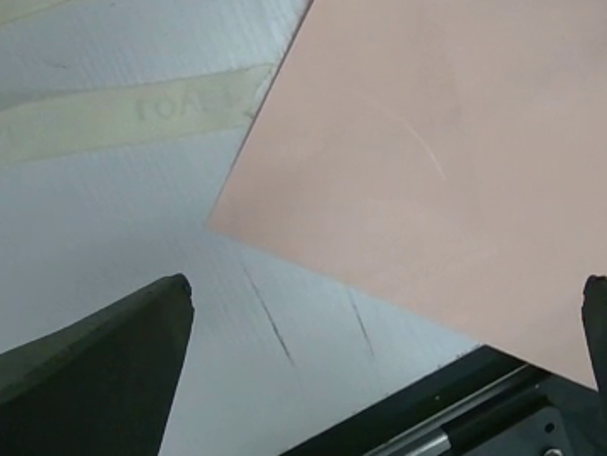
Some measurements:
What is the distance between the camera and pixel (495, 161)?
About 13.4 in

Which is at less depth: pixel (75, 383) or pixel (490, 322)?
Pixel (75, 383)

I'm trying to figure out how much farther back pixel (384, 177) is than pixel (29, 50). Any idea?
About 1.7 in

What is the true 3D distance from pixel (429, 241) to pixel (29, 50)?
About 7.9 in

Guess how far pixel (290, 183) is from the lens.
About 12.6 in

